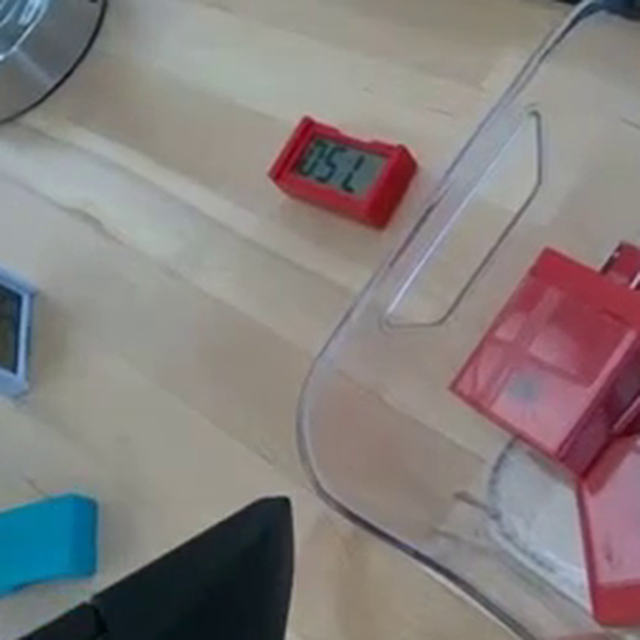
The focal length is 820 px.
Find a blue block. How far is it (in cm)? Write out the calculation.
Location: (29, 545)
Endpoints: (23, 506), (40, 580)
Size in pixels = sqrt((40 - 23)^2 + (580 - 506)^2) = 76 px
Real size ≈ 3.5 cm
Distance from the camera = focal length * real size / size in pixels = 820 * 3.5 / 76 = 37.8 cm
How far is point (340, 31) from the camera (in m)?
0.41
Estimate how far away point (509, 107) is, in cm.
35.5
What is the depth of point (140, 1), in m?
0.49
